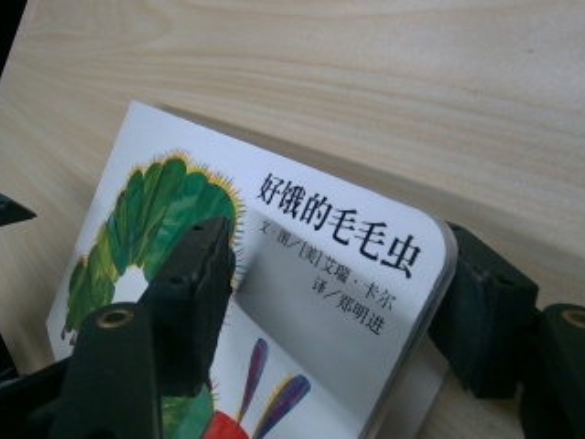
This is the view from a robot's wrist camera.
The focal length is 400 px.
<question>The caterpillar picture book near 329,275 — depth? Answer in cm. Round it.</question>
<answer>9</answer>
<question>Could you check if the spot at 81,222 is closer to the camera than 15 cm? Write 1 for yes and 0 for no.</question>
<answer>0</answer>
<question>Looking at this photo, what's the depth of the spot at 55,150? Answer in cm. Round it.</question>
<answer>28</answer>
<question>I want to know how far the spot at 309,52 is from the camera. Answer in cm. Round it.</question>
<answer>15</answer>
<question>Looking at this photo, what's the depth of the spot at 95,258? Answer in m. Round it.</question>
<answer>0.19</answer>
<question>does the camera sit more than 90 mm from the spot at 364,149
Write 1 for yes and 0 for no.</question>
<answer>1</answer>
